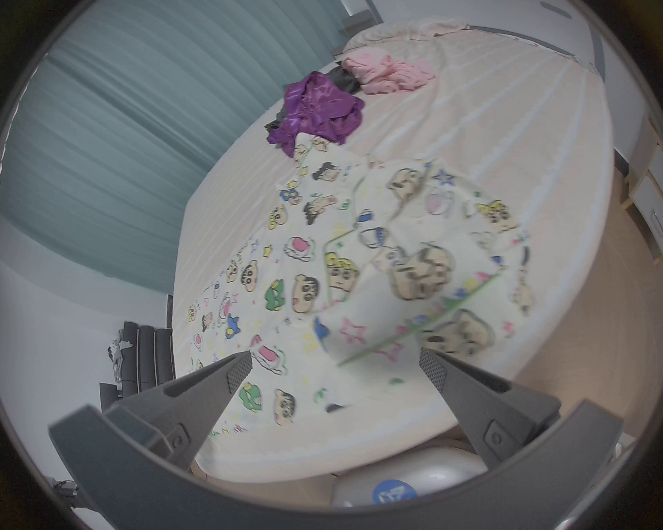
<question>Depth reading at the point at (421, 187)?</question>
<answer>~198 mm.</answer>
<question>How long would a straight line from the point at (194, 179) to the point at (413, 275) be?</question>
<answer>~1725 mm.</answer>
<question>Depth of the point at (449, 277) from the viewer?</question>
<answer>~112 mm.</answer>
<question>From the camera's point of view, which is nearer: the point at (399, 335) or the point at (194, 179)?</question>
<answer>The point at (399, 335).</answer>
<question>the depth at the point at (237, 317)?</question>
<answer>~285 mm.</answer>
